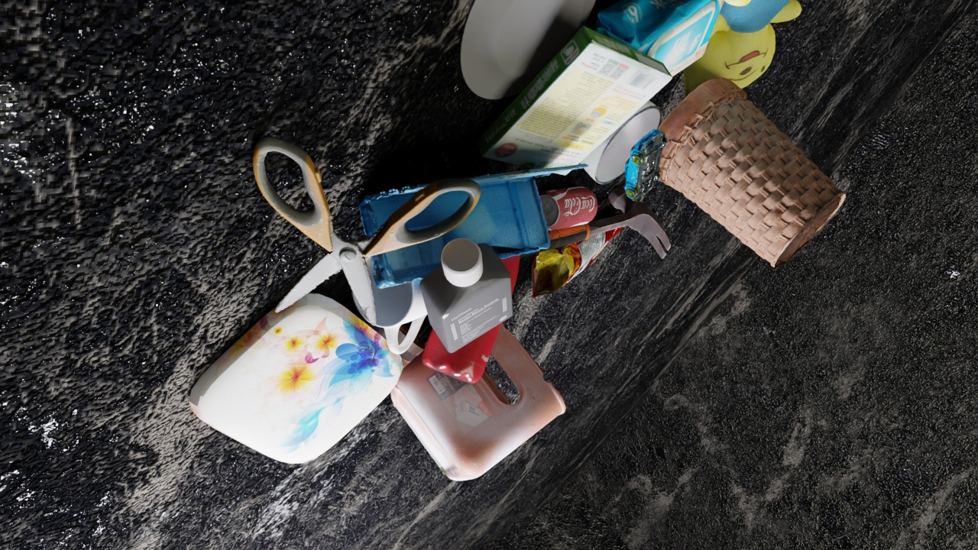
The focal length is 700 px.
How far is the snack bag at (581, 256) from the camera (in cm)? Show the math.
Edge pixels: (532, 262), (622, 229)
True span across the line of sight ≈ 15.5 cm
Span in the image = √((622 - 532)² + (262 - 229)²) = 96 px
Distance from the camera = focal length × true span / span in the image = 700 × 15.5 / 96 = 113.0 cm
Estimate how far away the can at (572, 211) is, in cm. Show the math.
Edge pixels: (543, 211), (597, 201)
True span across the line of sight ≈ 7.5 cm
Span in the image = √((597 - 543)² + (211 - 201)²) = 55 px
Distance from the camera = focal length × true span / span in the image = 700 × 7.5 / 55 = 95.5 cm
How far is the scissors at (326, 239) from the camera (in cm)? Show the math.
Edge pixels: (260, 190), (480, 190)
True span across the line of sight ≈ 18.9 cm
Span in the image = 480 - 260 = 220 px
Distance from the camera = focal length × true span / span in the image = 700 × 18.9 / 220 = 60.1 cm
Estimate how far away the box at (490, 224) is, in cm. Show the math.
Edge pixels: (360, 217), (582, 168)
True span across the line of sight ≈ 22.9 cm
Span in the image = √((582 - 360)² + (217 - 168)²) = 227 px
Distance from the camera = focal length × true span / span in the image = 700 × 22.9 / 227 = 70.6 cm
